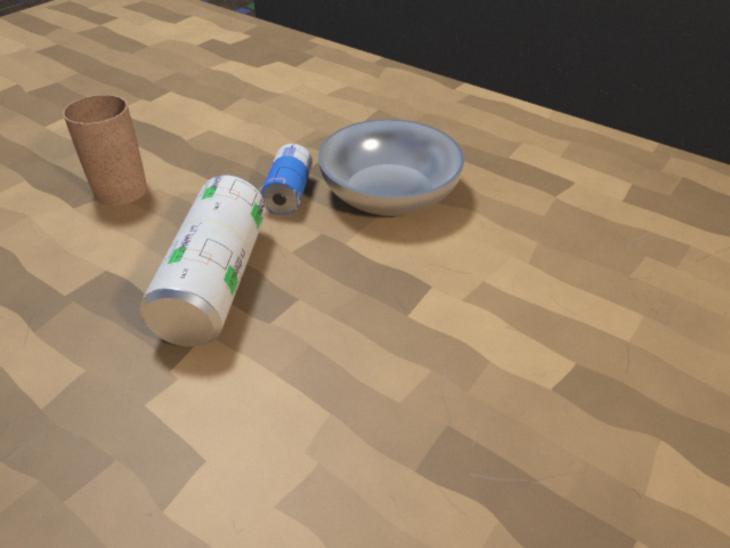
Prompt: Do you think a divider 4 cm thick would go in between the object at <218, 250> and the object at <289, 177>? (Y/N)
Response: N.

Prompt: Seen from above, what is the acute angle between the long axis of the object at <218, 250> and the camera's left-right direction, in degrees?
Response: 84

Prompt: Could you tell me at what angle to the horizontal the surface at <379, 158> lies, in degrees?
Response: 40

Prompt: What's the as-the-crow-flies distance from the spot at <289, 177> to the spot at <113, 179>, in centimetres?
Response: 15

